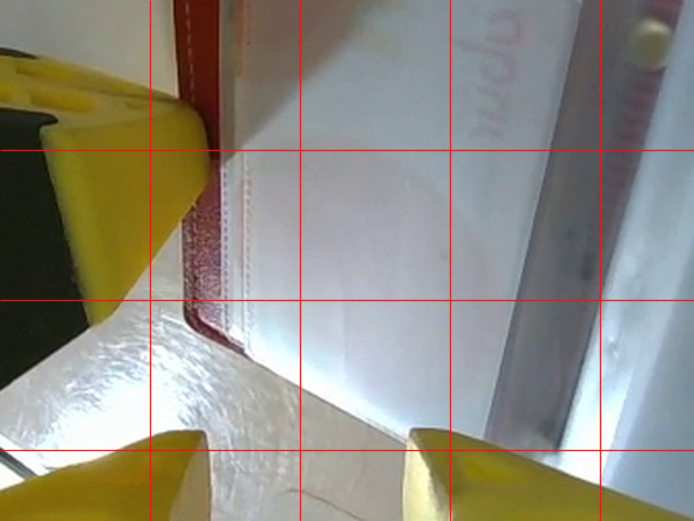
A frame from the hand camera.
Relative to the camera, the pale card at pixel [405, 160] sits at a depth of 5.0in.
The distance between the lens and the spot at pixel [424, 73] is 4.6in.
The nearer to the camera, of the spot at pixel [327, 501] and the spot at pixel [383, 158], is the spot at pixel [383, 158].
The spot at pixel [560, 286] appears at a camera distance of 4.8in.
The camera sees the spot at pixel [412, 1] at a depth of 4.5in.
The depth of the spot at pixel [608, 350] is 4.8in.
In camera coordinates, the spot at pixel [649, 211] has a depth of 4.3in.
